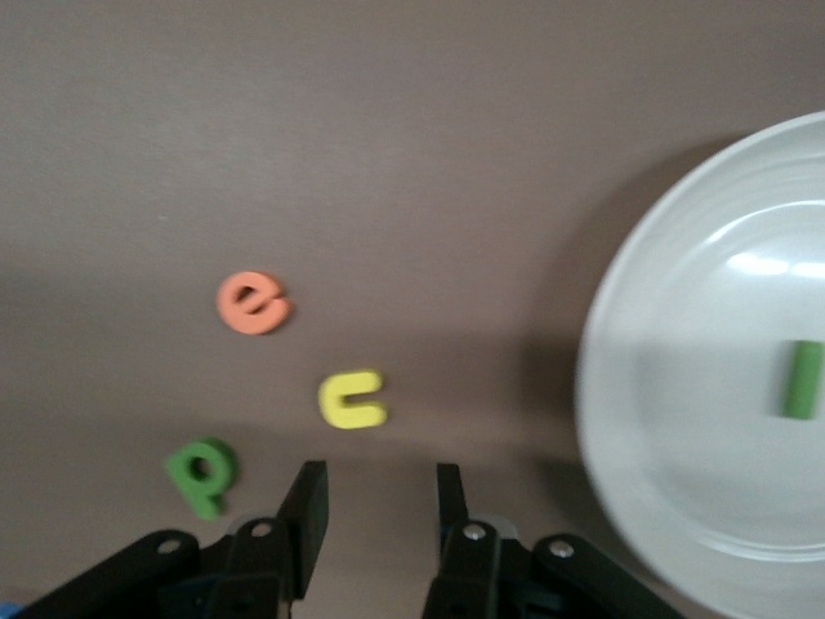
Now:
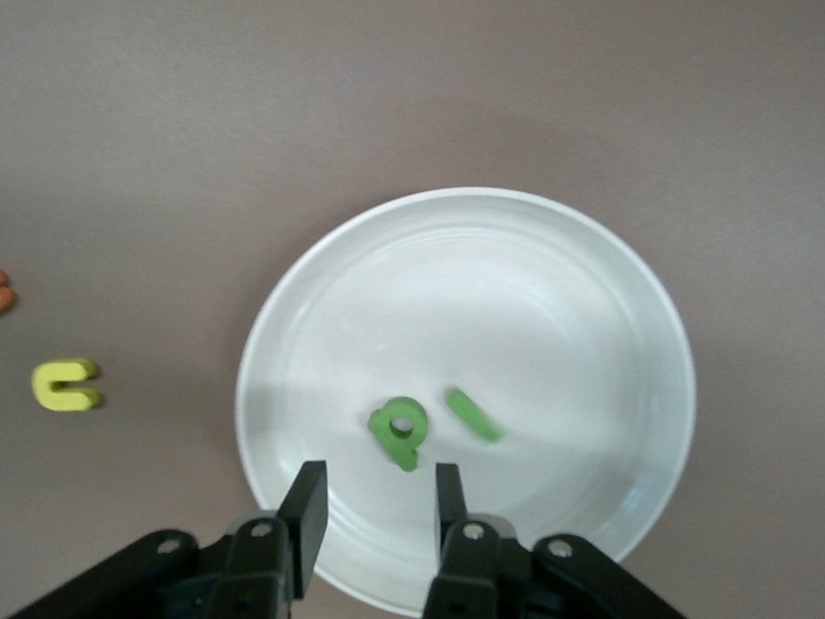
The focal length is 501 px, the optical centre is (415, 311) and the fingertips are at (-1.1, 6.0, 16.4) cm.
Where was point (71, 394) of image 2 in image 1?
[361, 408]
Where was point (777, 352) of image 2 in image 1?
out of view
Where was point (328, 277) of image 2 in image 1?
[670, 236]
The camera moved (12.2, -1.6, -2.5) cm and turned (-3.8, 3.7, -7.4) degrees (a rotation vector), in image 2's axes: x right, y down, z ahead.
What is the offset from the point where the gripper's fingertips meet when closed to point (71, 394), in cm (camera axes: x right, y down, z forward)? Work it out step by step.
In image 1: (361, 408)
Lens distortion: small
With the camera's turn undone = (361, 408) rotated by (3.8, -3.7, 7.4) degrees = (319, 365)
Parallax in x = 319 − 71 = 248 px
Pixels from centre = 319 − 415 = -96 px
Depth = (focal length × move right − pixels from centre × move ahead) ÷ parallax = (501 × 12.2 − (-96) × (-2.5)) ÷ 248 = (6112.2 − 240) ÷ 248 = 5872.2 ÷ 248 = 23.7 cm
Right of the camera ≈ -16.5 cm
Down from the camera ≈ 4.0 cm
Offset = (right, down, depth) − fingertips = (-16.5, 4.0, 23.7) − (-1.1, 6.0, 16.4) = (-15.4, -2.0, 7.3) cm
Between the fingers? no
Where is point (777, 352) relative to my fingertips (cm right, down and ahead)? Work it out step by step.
In image 1: out of view, so can't triangulate
Depth by eye ≈ 24.1 cm
Right of the camera ≈ 17.7 cm
Down from the camera ≈ 2.0 cm
Offset = (right, down, depth) − fingertips = (17.7, 2.0, 24.1) − (-1.1, 6.0, 16.4) = (18.8, -4.0, 7.7) cm
Between the fingers? no
